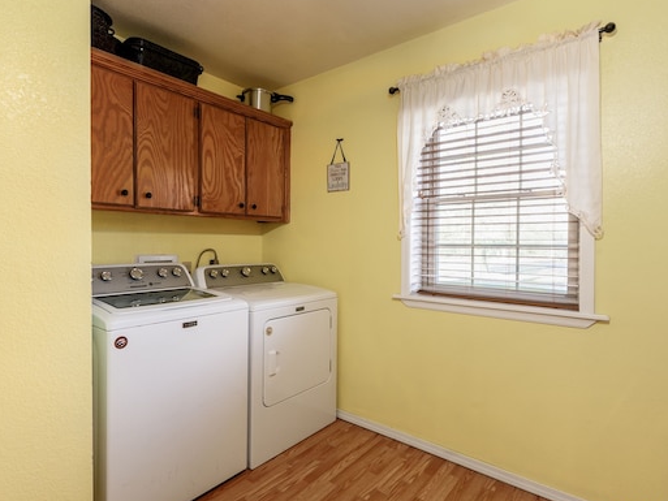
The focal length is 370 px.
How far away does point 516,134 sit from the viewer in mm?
1876

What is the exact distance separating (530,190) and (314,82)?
1688 millimetres

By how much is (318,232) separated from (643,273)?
1.84 metres

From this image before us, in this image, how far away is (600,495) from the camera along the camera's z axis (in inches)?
65.3

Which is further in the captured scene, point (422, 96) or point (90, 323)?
point (422, 96)

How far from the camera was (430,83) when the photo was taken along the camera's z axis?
2078 mm

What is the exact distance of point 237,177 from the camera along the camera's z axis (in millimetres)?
2474

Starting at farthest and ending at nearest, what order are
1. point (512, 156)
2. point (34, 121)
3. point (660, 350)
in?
point (512, 156)
point (660, 350)
point (34, 121)

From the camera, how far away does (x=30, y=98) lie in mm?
1042

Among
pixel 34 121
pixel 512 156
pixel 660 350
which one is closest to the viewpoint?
pixel 34 121

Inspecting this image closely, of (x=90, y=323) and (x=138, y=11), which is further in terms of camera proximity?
(x=138, y=11)

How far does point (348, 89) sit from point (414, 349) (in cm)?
176

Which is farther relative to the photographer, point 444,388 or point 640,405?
point 444,388

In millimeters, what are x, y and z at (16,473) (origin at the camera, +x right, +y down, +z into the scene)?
(-891, 624, 1047)

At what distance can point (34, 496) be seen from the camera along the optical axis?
108 cm

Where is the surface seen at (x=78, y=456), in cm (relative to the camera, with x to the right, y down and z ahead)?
(-80, 65, 117)

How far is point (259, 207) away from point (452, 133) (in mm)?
1377

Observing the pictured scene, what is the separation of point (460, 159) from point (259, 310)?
55.1 inches

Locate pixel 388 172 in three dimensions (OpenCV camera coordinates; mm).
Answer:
(344, -490, 2297)

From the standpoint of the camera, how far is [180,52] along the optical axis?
7.71 feet

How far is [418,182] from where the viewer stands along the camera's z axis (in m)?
2.19

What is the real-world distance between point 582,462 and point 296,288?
5.92 feet

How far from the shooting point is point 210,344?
180cm
